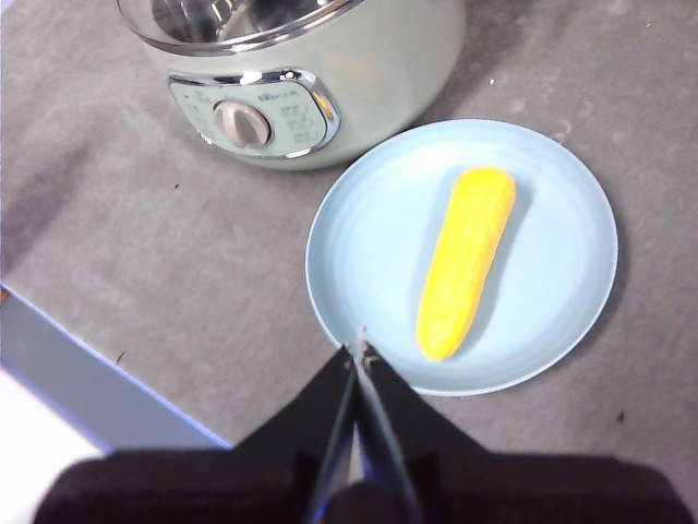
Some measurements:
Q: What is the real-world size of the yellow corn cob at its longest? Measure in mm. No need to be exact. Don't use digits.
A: one hundred thirty-two millimetres
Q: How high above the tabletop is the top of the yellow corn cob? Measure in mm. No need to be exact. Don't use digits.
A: forty millimetres
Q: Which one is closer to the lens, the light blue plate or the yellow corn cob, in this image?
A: the yellow corn cob
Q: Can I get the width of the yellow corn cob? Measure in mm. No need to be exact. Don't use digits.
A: thirty-five millimetres
